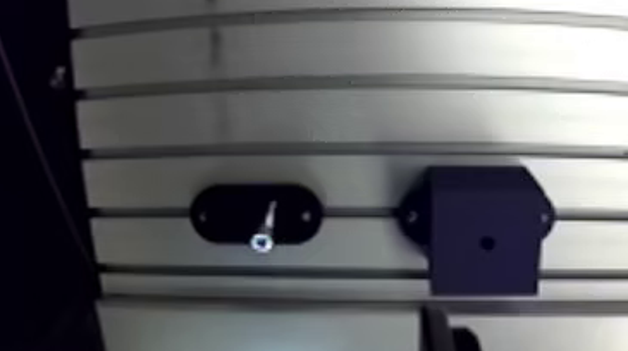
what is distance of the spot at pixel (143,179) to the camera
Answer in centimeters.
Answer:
about 52.4cm
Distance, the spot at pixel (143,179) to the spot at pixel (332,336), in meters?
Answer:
about 0.199m
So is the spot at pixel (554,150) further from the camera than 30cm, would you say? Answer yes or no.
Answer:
yes
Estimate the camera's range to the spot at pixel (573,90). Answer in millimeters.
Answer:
about 463mm
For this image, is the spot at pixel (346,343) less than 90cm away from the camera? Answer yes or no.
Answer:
yes
